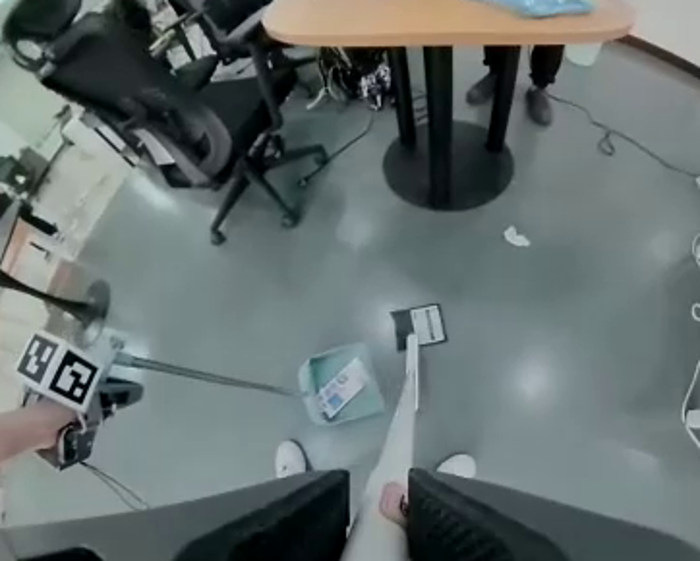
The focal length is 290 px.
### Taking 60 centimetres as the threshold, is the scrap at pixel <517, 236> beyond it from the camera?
Yes

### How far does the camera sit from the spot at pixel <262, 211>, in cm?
146.2

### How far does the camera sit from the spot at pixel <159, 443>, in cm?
107.3

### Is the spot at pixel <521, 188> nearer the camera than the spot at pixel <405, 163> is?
Yes

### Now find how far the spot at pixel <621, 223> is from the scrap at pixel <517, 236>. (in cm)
50.7

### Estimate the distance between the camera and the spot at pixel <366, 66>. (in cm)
150.1

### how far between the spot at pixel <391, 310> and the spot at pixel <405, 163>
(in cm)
73.6

